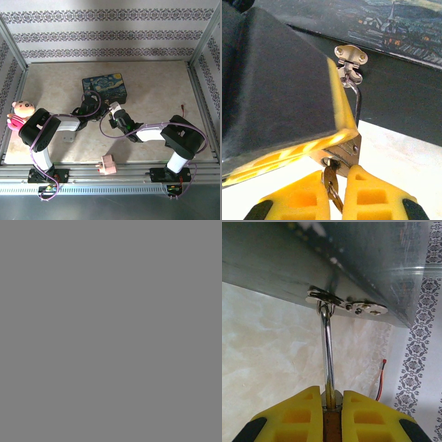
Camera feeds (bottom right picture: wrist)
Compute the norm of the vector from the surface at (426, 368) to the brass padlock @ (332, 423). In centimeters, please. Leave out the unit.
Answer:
63.3
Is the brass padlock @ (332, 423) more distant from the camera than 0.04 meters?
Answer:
Yes
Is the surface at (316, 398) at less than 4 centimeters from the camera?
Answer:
No
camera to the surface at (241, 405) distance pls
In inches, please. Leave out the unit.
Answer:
4.7
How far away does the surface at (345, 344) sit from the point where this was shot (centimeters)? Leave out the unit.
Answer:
25.6
